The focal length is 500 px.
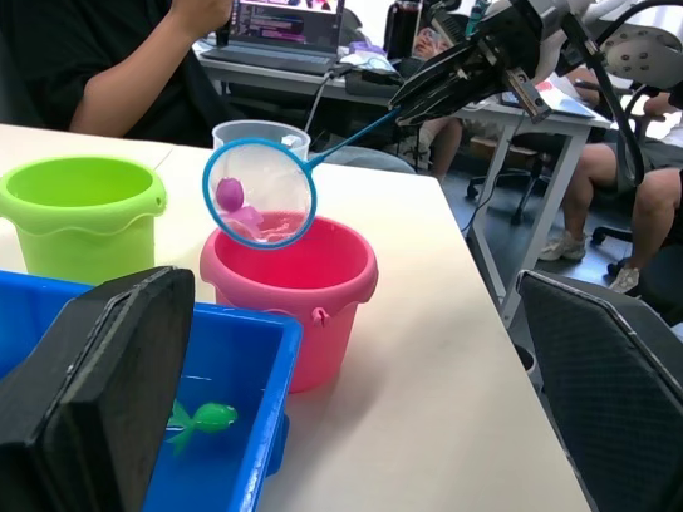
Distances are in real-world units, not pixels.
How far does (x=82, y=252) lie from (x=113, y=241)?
0.071ft

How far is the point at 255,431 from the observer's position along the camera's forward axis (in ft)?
0.69

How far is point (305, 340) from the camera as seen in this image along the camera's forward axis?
30.6cm

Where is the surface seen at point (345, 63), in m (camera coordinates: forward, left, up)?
(1.218, -0.011, 0.475)

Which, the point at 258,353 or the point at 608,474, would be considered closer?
the point at 608,474

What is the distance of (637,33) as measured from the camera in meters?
0.35

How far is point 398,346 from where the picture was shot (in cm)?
40.0

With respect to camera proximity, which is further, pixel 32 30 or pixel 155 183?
pixel 32 30

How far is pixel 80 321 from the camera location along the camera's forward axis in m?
0.07

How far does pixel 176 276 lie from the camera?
0.09 meters

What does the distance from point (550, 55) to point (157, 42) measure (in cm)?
70.9

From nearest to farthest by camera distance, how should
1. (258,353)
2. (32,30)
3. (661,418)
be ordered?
(661,418)
(258,353)
(32,30)

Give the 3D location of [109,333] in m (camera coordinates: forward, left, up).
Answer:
(0.065, 0.031, -0.010)

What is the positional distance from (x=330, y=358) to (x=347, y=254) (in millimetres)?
75

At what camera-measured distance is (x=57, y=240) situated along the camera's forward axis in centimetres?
32.8

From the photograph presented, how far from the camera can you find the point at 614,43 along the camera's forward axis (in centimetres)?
35.8

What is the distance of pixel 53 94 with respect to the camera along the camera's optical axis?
2.742ft

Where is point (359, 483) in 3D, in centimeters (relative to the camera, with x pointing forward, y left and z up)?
(28.8, -1.1, -13.3)

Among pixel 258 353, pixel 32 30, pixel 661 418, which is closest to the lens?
pixel 661 418

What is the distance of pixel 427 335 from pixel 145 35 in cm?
79.6

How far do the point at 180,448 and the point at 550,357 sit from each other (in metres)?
0.24

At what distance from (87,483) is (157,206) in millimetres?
309

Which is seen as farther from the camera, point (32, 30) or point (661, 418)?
point (32, 30)
